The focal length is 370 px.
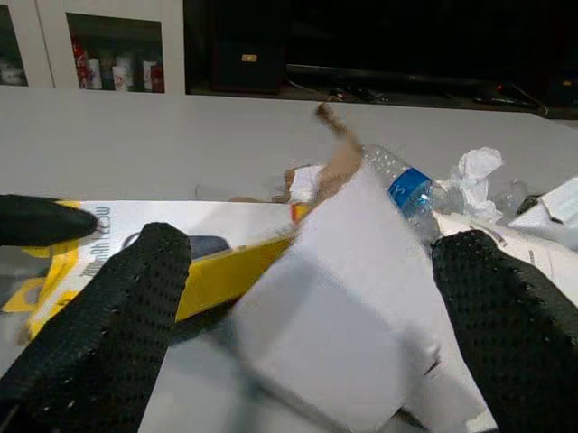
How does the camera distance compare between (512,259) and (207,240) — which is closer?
(512,259)

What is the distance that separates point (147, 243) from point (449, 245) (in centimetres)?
7.4

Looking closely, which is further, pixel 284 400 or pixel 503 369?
pixel 284 400

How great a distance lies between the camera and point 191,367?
0.199m

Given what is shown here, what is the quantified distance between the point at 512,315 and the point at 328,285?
0.088 meters

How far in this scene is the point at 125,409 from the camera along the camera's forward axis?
64 mm

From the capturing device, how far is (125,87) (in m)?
1.097

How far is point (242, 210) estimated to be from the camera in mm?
266

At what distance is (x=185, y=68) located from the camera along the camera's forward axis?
3.507ft

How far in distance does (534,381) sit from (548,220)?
36.8cm

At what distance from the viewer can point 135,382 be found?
67 mm

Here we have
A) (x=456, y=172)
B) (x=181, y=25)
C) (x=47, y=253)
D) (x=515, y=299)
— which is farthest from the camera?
(x=181, y=25)

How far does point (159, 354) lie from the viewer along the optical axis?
0.252 ft

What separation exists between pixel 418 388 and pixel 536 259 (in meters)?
0.164

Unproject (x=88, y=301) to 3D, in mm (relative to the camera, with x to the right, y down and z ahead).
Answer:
(-35, 15, 64)

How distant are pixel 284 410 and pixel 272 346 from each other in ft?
0.136

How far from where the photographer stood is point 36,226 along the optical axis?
0.701ft

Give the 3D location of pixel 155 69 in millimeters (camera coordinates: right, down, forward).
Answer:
(-396, -431, 1088)

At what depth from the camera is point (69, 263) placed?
229 mm

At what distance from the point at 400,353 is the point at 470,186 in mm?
245

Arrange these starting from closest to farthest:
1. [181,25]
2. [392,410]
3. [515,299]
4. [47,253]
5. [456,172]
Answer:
[515,299], [392,410], [47,253], [456,172], [181,25]

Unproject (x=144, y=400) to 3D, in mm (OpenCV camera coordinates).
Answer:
(-28, 37, 72)

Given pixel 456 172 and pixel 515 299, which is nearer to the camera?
pixel 515 299
